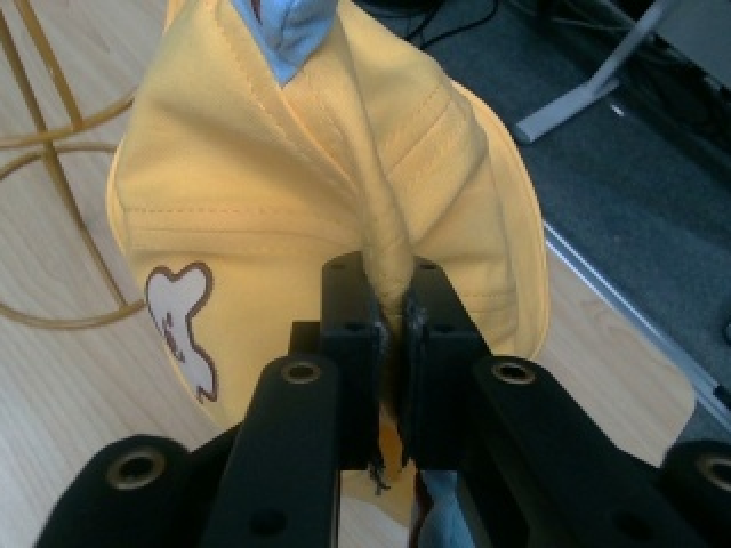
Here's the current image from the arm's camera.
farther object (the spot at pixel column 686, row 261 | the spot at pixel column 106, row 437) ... The spot at pixel column 686, row 261.
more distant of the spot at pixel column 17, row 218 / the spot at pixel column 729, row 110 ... The spot at pixel column 729, row 110.
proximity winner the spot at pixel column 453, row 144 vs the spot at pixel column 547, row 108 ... The spot at pixel column 453, row 144.
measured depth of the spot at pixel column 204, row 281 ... 13.0 centimetres.
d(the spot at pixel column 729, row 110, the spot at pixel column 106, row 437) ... 209.5 centimetres.
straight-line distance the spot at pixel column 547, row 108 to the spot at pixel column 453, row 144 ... 150.4 centimetres.
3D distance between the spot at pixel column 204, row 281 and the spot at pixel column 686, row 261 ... 152.4 centimetres.
